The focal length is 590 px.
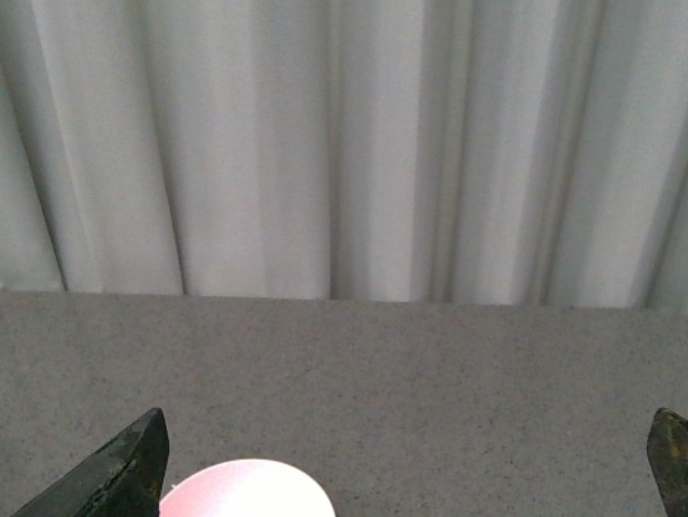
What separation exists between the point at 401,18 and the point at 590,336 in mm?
377

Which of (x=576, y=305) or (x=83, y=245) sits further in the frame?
(x=576, y=305)

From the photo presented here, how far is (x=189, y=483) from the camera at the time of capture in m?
0.40

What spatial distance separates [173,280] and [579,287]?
0.49 m

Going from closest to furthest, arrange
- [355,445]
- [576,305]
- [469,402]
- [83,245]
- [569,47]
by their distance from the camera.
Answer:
[355,445]
[469,402]
[569,47]
[83,245]
[576,305]

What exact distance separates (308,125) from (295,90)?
3.8cm

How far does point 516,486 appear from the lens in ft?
1.45

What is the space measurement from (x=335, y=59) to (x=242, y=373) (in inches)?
12.74

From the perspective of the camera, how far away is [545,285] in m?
0.73

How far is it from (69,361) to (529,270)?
51.1 centimetres

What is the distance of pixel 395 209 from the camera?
64.6 cm

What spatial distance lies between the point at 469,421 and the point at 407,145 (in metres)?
0.28

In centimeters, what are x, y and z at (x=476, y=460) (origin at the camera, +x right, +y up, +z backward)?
(10.7, -16.4, -46.6)

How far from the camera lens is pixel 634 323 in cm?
64.5

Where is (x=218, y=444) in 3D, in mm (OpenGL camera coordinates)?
(-106, -157, -487)

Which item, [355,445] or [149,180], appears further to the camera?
[149,180]

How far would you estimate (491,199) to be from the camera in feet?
2.14

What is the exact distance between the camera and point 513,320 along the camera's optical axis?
647 mm

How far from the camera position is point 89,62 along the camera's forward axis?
556 millimetres

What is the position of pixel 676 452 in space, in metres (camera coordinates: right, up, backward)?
(0.053, -0.031, -0.090)

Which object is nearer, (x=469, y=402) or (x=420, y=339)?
(x=469, y=402)

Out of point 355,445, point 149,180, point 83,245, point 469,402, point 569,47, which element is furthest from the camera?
point 83,245

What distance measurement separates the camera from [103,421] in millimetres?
507
